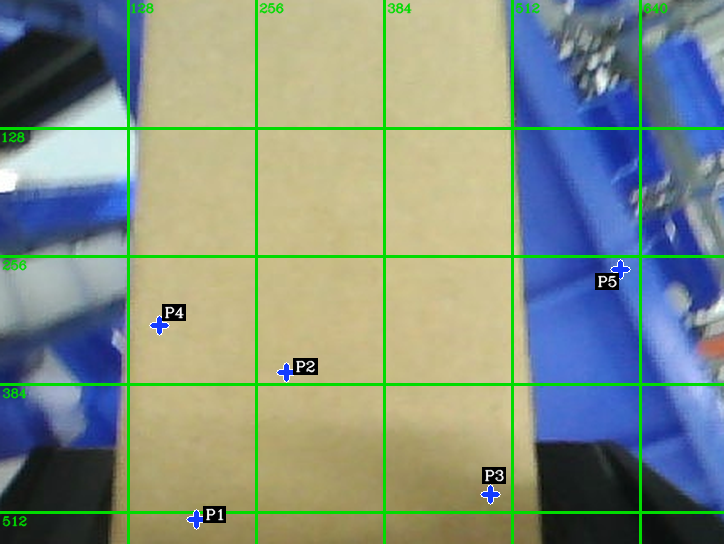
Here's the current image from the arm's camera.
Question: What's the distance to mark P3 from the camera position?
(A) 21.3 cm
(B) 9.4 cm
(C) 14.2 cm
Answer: B

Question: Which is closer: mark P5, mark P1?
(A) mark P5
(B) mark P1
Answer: B

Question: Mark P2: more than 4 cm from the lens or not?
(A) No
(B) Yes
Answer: B

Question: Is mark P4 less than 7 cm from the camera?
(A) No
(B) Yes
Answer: A

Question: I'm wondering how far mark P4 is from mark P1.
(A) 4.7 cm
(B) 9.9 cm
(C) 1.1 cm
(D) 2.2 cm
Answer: D

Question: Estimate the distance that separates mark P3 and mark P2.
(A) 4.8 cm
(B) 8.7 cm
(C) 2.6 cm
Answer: C

